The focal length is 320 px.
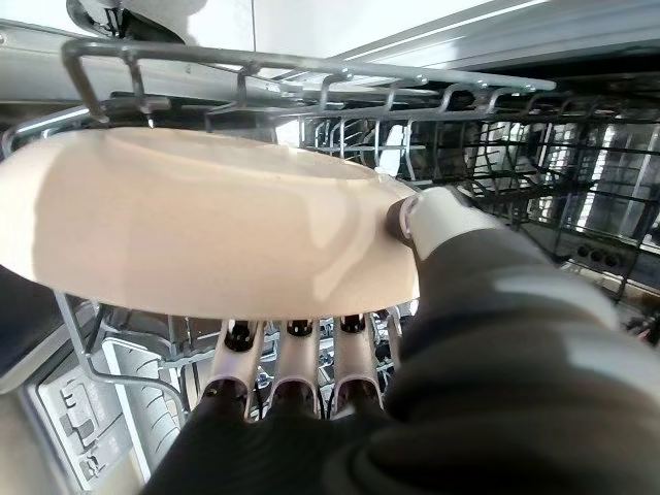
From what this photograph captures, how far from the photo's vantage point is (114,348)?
214 millimetres

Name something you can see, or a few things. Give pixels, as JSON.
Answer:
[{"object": "grey wire dishwasher rack", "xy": [495, 134]}]
